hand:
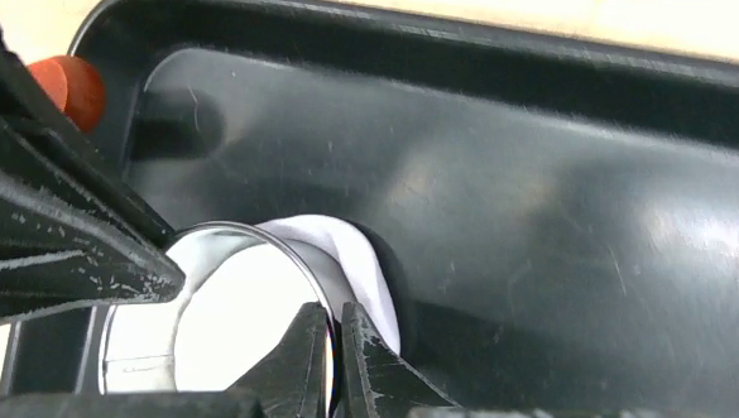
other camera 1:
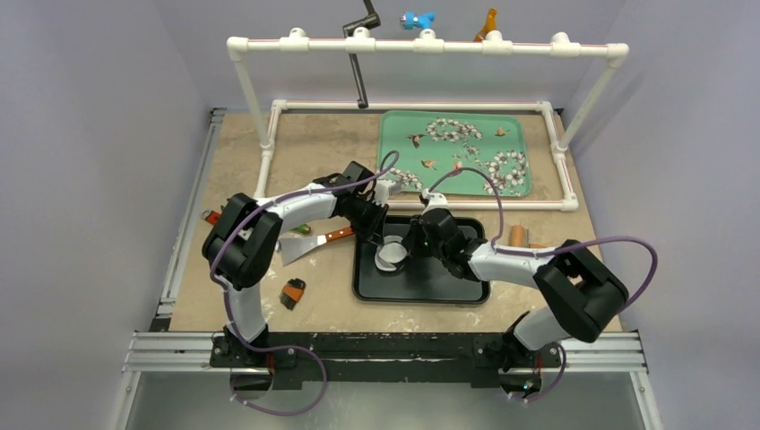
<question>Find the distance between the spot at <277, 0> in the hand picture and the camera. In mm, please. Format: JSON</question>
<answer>{"value_mm": 161}</answer>
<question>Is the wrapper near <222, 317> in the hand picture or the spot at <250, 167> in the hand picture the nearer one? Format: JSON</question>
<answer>{"value": "wrapper near <222, 317> in the hand picture"}</answer>
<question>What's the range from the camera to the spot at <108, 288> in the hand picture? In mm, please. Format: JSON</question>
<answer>{"value_mm": 153}</answer>
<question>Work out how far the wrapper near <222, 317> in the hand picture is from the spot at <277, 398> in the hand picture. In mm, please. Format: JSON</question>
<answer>{"value_mm": 88}</answer>
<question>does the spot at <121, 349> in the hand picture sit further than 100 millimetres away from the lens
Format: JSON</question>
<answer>{"value": true}</answer>
